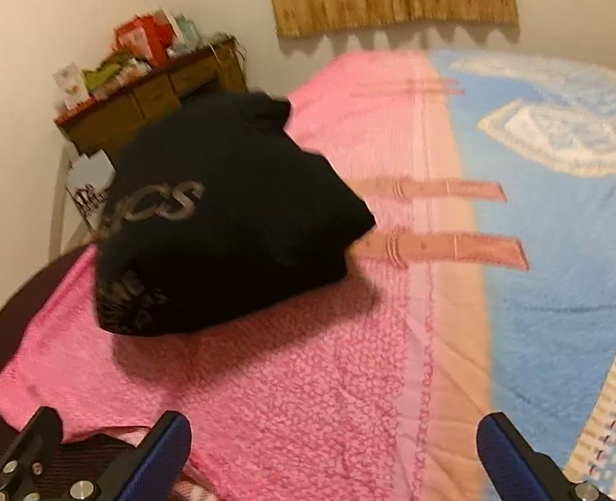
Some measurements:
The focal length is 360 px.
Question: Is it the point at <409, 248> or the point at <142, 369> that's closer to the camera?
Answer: the point at <142, 369>

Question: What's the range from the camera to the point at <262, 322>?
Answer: 0.293 m

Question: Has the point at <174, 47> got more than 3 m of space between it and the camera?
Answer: no

